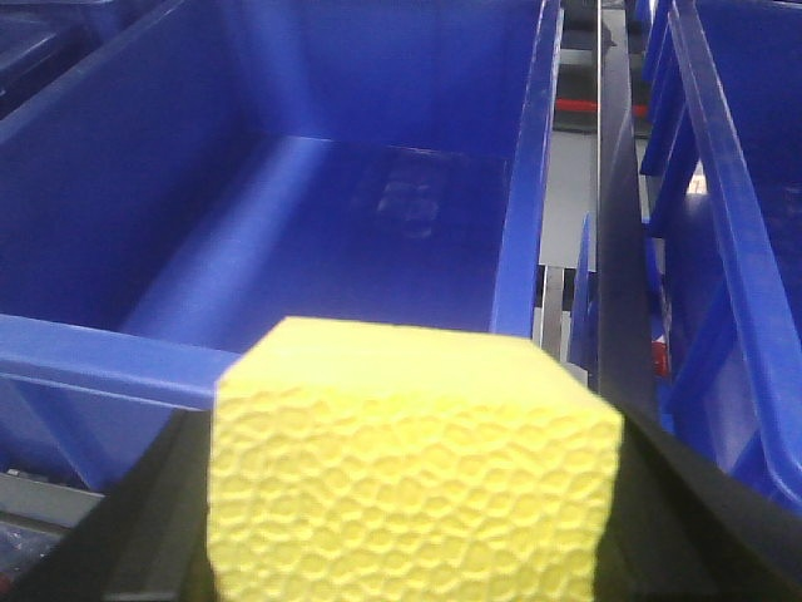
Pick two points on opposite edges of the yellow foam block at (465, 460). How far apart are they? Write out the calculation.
Physical size: about 5.2 cm
Edges: (209, 460), (618, 460)
Apparent size = 618 - 209 = 409 px
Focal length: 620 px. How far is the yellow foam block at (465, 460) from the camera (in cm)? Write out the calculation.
Depth = focal length * physical size / apparent size = 620 * 5.2 / 409 = 7.9 cm
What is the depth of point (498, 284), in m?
0.288
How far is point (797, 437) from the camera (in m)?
0.226
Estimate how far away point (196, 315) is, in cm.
51.6
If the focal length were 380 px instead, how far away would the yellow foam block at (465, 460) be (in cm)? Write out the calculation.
Depth = focal length * physical size / apparent size = 380 * 5.2 / 409 = 4.8 cm
